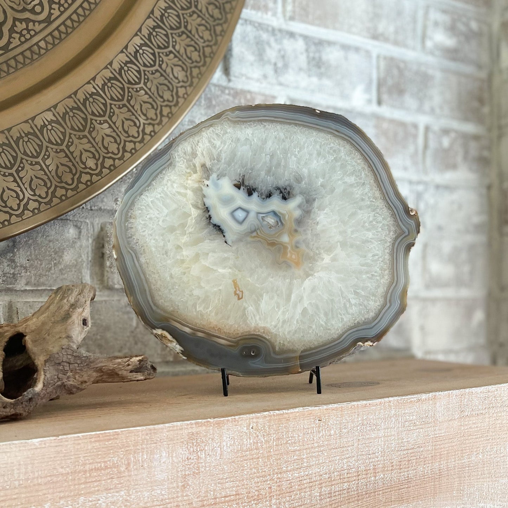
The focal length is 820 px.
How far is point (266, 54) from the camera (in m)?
0.898
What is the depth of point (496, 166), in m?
1.065
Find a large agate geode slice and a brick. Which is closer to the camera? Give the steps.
Large agate geode slice: at (266, 242), depth ≈ 68.2 cm
Brick: at (300, 62), depth ≈ 91.7 cm
Depths: 68.2 < 91.7
Answer: large agate geode slice
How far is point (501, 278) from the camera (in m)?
1.057
